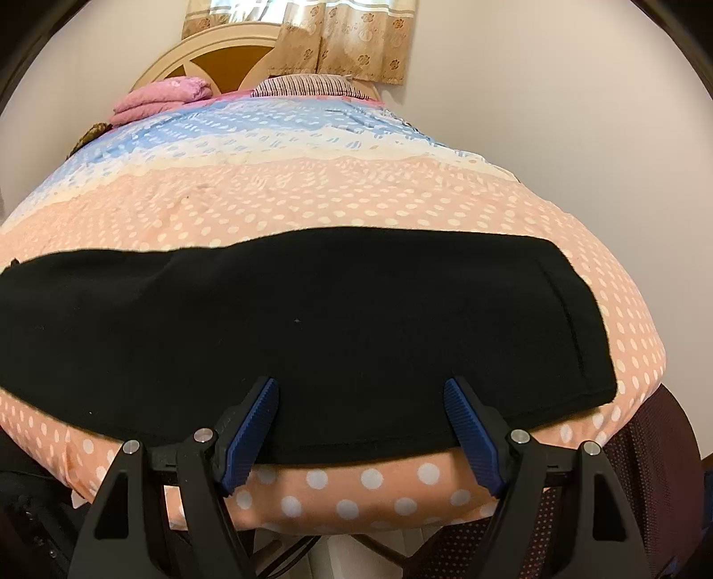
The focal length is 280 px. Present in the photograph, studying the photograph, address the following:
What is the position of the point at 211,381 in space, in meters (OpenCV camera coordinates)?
(-0.069, 0.034, 0.110)

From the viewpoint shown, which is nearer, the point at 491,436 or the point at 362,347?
the point at 491,436

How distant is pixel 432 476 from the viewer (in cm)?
9.6

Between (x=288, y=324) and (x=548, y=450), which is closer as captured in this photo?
(x=548, y=450)

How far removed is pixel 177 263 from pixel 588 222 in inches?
53.10

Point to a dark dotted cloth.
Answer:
(650, 468)

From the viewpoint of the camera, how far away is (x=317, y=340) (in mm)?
127

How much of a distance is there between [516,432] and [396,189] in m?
0.270

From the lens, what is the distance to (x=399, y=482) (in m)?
0.094

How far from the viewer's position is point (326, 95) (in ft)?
3.759

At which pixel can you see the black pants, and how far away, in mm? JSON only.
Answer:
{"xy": [312, 330], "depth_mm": 130}

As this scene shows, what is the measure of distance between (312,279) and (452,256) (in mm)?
89

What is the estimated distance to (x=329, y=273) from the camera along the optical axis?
0.498 ft

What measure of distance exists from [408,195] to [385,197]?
2.6 centimetres

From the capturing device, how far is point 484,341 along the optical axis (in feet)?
0.419

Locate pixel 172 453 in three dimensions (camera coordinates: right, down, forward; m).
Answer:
(-0.058, 0.046, 0.061)

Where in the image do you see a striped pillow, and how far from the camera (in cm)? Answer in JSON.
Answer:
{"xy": [308, 85], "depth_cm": 114.2}

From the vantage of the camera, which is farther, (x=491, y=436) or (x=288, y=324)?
(x=288, y=324)

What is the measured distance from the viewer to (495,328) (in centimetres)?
13.2

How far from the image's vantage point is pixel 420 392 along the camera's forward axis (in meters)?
0.113
